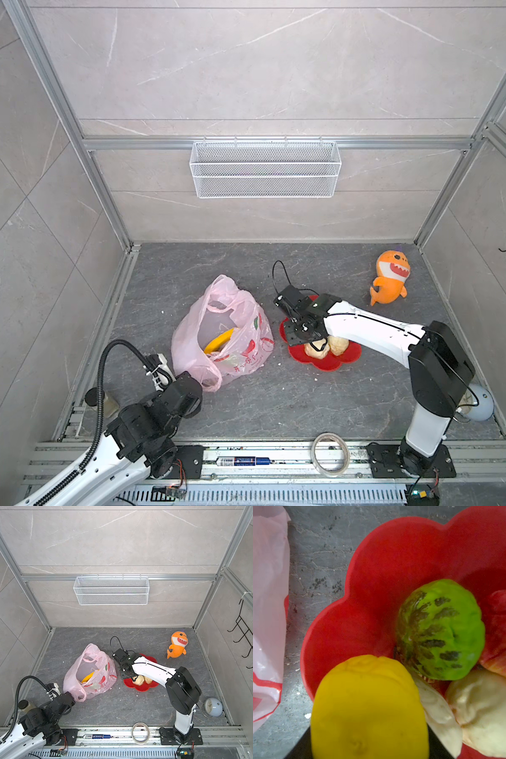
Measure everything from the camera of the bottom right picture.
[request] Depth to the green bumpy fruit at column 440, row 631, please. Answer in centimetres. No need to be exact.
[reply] It's 9 centimetres away.
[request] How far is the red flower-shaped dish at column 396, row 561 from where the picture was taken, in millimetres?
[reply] Approximately 121 millimetres.
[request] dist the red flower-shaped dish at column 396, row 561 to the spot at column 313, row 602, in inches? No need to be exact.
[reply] Best guess: 4 inches.
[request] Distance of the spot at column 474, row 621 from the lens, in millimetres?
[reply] I'd estimate 93 millimetres.
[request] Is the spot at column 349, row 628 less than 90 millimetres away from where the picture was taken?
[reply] no
